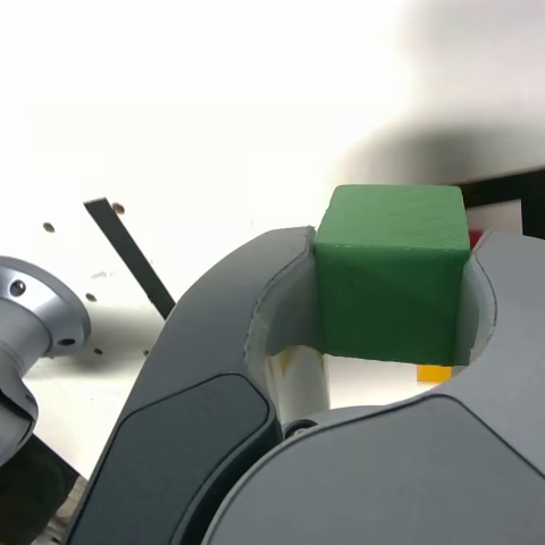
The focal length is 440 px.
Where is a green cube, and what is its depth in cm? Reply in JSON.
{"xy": [391, 244], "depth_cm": 10.4}
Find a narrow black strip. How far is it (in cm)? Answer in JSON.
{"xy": [100, 210], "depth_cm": 30.0}
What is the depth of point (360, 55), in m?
0.214
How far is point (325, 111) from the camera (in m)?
0.234
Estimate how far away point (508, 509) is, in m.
0.049
